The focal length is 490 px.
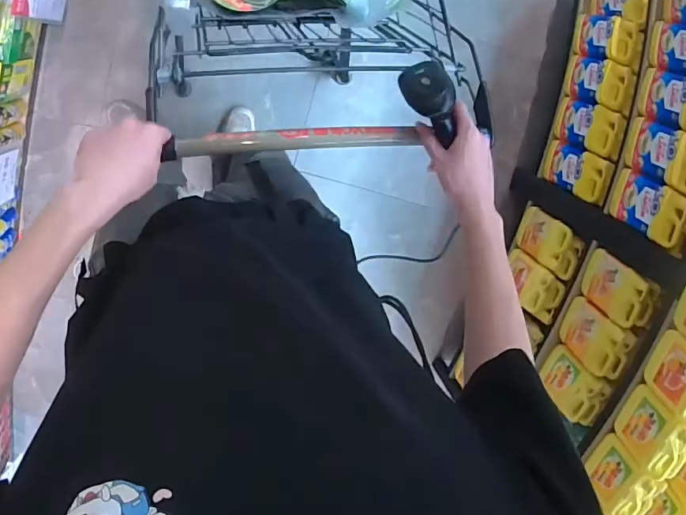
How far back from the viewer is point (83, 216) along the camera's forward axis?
0.377 meters

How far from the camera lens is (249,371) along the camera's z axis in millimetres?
290

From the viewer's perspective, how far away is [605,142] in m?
1.395

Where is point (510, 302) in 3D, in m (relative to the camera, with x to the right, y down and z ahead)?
(0.183, 0.046, 0.501)

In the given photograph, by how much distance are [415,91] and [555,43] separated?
140.4cm

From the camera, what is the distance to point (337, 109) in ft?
5.096

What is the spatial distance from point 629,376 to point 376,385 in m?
1.453

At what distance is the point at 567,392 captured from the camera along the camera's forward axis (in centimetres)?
137.2

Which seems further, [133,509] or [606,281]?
[606,281]

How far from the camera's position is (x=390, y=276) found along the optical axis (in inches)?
77.79

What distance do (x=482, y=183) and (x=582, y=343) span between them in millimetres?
1009

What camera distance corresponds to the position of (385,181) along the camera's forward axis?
1673mm

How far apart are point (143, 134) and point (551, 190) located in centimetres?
150.5

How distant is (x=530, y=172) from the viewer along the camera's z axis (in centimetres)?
170.6

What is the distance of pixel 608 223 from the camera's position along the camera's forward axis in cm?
137.6

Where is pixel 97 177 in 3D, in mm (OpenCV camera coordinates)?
(-213, -73, 385)

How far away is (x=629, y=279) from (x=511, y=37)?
2.865 feet

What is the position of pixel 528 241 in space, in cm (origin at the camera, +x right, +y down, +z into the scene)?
(66.1, -5.3, 161.7)

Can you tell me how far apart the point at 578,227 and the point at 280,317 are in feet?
4.881
